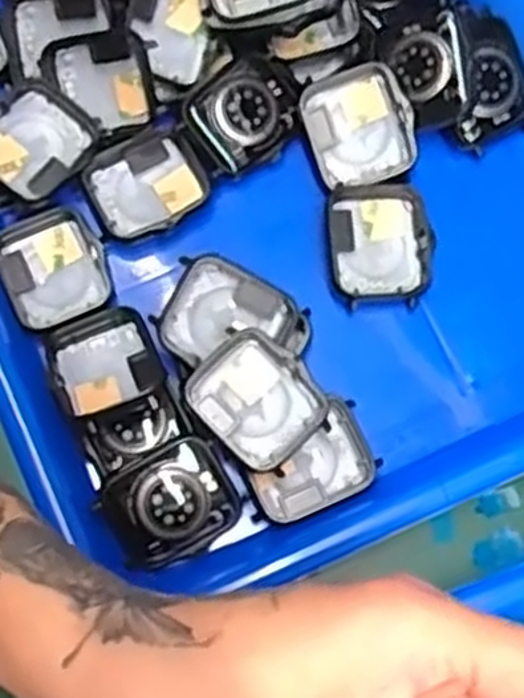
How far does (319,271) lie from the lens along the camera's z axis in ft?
1.165

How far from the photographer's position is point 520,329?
36.0 centimetres

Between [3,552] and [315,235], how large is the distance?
176 mm

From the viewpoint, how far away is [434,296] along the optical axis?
1.185 feet

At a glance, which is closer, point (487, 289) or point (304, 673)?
point (304, 673)

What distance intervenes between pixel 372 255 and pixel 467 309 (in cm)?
4.1

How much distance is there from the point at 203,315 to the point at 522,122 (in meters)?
0.147

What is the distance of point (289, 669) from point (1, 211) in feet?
0.710

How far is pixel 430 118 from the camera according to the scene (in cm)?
36.5

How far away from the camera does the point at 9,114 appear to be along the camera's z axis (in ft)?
1.166

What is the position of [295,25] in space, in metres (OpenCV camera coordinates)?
(0.012, -0.121, 0.366)

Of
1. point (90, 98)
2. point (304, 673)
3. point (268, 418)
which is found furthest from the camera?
point (90, 98)

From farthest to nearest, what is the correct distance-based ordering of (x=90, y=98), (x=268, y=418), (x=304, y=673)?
(x=90, y=98), (x=268, y=418), (x=304, y=673)

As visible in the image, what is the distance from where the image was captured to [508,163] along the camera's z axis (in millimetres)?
380

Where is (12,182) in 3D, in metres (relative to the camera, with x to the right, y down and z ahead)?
(-0.093, -0.062, 0.352)

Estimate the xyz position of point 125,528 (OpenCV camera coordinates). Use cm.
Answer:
(-4.7, 6.2, 32.0)

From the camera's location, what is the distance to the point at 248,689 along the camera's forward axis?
21.2 centimetres

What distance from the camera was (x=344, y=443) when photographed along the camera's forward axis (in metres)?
0.339

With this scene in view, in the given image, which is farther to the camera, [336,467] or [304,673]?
[336,467]

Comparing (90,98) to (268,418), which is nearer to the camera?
(268,418)

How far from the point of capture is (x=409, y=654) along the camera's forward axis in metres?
0.217

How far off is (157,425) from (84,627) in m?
0.113

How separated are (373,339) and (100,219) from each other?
111 mm
